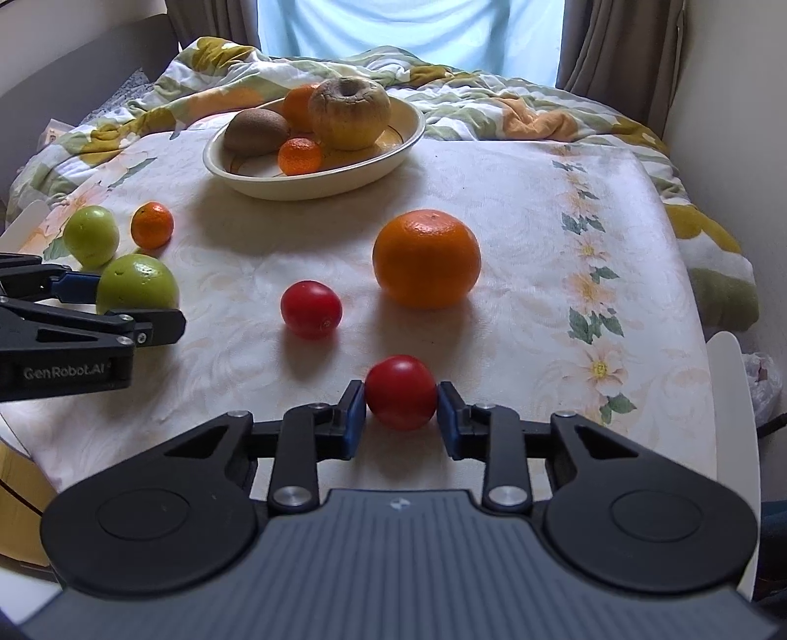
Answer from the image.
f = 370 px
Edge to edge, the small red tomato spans 27mm.
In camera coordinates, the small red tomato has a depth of 129mm.
